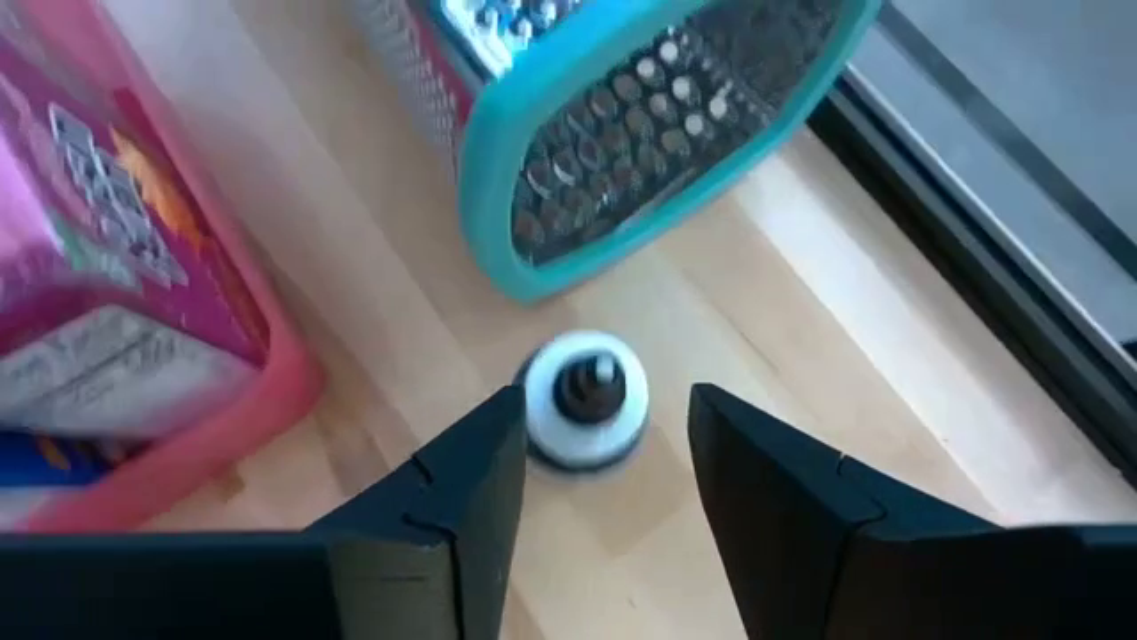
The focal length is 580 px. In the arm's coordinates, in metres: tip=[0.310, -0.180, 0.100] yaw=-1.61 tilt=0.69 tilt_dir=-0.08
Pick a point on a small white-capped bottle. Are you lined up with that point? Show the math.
Small white-capped bottle: at (587, 400)
Going straight down, the gripper lands at: (615, 422)
Error right in the picture ≈ -0.006 m
Error up in the picture ≈ 0.004 m
Picture right, in the arm's axes = (cos(yaw), sin(yaw)) = (cos(-1.61), sin(-1.61)) = (-0.039, -0.999)
Picture up, in the arm's axes = (-sin(yaw), cos(yaw)) = (0.999, -0.039)
Move = error right · picture right + error up · picture up = -0.006 · (-0.039, -0.999) + 0.004 · (0.999, -0.039) = (0.004, 0.006) m
Target = tip + move = (0.310, -0.180) + (0.004, 0.006) = (0.314, -0.174) m
Length of the move = √(0.004² + 0.006²) = 0.007 m
Lined up (within 0.02 m)? 0.007 < 0.02, so yes
